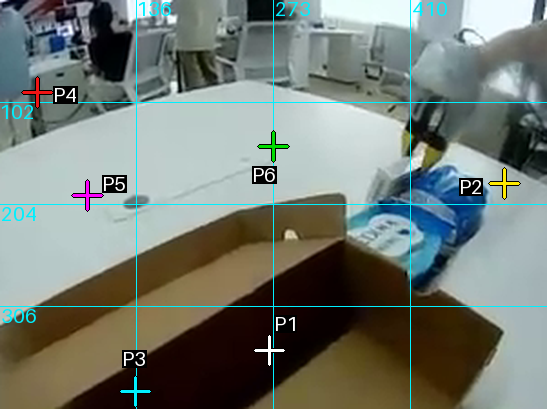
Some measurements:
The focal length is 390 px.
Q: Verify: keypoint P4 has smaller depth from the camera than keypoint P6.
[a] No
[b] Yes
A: [a]
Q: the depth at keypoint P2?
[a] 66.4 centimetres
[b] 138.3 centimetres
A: [a]
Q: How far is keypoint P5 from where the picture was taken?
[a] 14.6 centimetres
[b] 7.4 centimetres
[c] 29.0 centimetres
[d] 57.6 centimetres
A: [d]
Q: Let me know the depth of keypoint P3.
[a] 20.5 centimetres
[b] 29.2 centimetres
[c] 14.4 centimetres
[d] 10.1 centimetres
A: [a]
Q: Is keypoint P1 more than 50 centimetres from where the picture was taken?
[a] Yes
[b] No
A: [b]
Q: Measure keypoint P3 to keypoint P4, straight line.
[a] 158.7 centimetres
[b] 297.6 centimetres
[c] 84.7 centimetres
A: [b]
